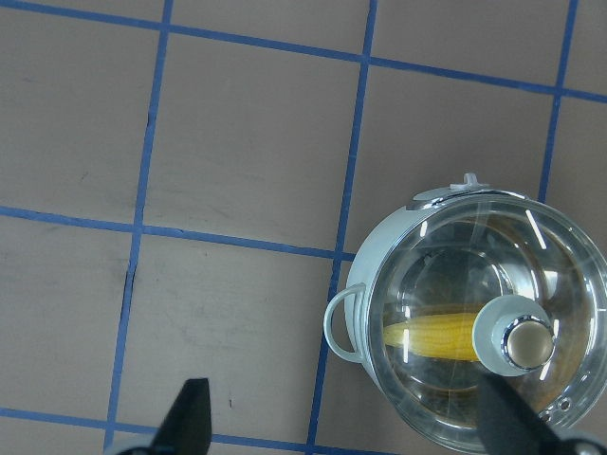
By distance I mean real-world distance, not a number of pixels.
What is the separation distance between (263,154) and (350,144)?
0.347ft

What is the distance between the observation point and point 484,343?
1.201 feet

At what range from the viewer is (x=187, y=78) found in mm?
518

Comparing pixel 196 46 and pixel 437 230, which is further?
pixel 196 46

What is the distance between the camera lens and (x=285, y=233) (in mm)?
528

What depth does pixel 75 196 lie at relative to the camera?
515 millimetres

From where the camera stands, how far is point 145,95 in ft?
1.694

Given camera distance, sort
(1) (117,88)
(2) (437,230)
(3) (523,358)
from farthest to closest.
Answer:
(1) (117,88) → (2) (437,230) → (3) (523,358)

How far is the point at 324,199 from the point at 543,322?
270 mm

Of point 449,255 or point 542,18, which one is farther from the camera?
point 542,18

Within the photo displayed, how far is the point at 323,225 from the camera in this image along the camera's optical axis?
20.89 inches

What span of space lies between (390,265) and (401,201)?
0.504ft

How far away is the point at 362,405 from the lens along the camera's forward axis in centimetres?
53.8

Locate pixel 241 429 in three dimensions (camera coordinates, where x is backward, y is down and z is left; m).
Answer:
(-0.531, 0.246, 0.080)

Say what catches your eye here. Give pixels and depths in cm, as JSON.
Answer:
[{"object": "pot", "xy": [379, 283], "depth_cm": 39.9}]

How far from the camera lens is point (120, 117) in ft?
1.691

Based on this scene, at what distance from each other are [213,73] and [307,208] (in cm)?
19.4

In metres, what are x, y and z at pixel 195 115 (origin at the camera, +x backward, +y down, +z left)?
(-0.520, -0.132, 0.132)
